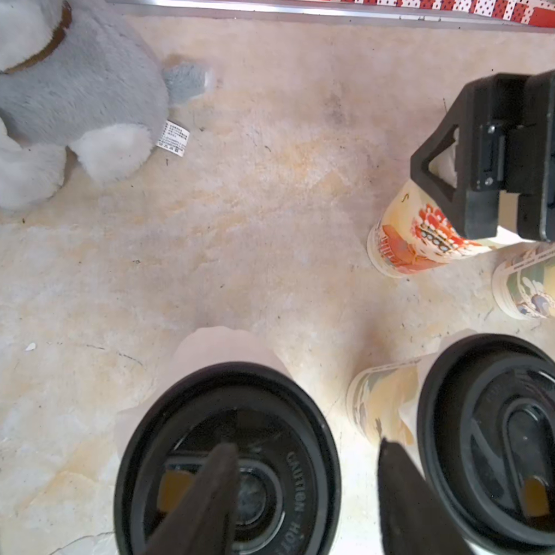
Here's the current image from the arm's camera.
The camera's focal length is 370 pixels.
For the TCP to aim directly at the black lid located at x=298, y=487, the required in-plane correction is 0.00 meters to the left and 0.05 meters down.
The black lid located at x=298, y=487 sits 0.14 meters from the camera.
